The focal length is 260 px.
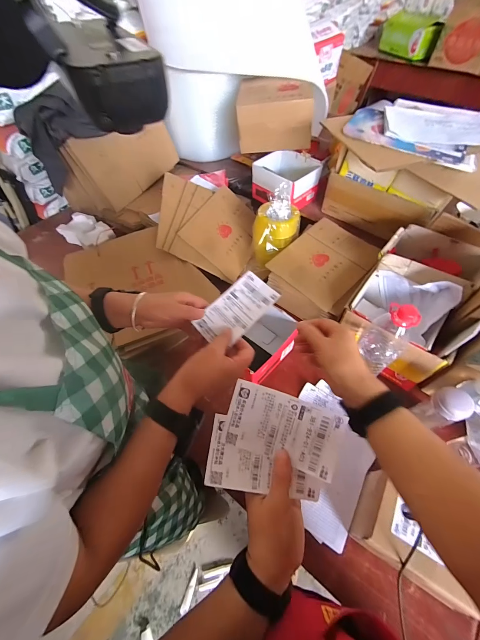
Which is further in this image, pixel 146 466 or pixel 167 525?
pixel 167 525

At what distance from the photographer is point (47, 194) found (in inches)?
46.91

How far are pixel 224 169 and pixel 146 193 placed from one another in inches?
13.93

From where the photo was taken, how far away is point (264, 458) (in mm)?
307

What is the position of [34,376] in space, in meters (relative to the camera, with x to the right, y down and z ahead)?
(-0.167, 0.046, 0.215)

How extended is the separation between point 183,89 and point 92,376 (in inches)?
50.15

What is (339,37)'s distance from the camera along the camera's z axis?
1.27 metres

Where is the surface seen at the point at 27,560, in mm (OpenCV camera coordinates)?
(-148, 168, 185)

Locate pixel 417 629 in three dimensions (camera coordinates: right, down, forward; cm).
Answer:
(32.2, 56.1, 47.9)

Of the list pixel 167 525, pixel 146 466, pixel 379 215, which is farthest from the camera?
pixel 379 215

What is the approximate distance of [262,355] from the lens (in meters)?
0.76

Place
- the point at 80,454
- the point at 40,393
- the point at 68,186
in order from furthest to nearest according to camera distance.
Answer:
the point at 68,186 → the point at 80,454 → the point at 40,393

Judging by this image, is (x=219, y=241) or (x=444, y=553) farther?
(x=219, y=241)

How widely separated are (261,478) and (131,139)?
124.7 cm

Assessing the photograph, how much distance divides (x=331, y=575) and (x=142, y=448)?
0.51 meters

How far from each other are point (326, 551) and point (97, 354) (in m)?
0.60

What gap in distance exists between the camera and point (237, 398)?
31.7 cm

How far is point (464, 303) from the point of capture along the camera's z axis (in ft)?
2.06

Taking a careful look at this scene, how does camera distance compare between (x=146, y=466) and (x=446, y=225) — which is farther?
(x=446, y=225)

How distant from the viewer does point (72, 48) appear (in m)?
0.14

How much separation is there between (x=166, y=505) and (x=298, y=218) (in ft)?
2.60

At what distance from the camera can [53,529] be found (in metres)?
0.21

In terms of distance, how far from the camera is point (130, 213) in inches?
42.17
